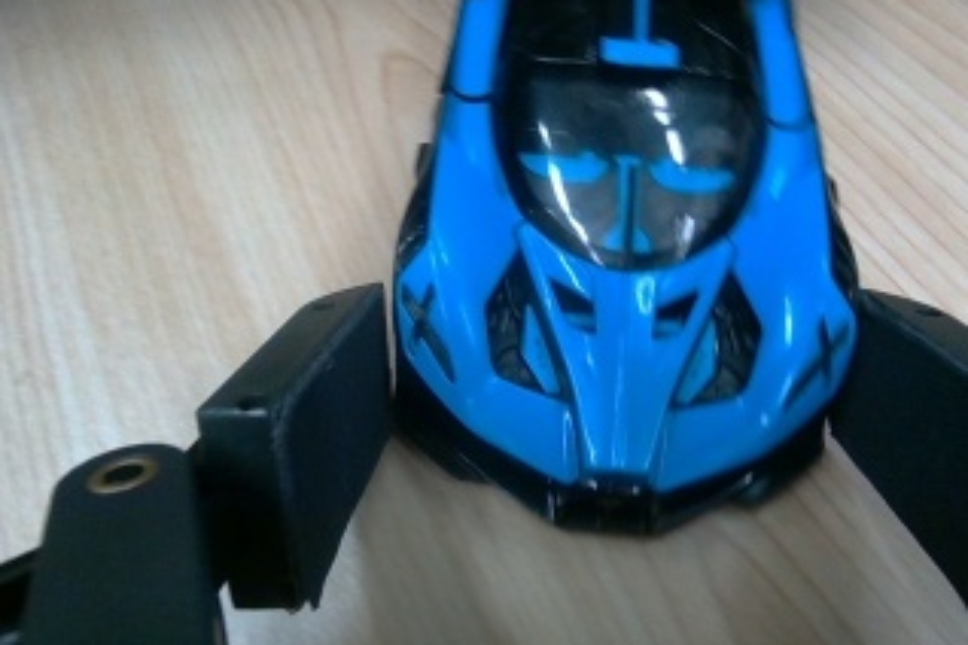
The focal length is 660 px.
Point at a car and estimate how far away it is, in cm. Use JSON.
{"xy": [625, 287], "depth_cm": 8.1}
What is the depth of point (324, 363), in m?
0.071
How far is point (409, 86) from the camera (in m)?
0.144
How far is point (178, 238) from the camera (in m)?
0.122
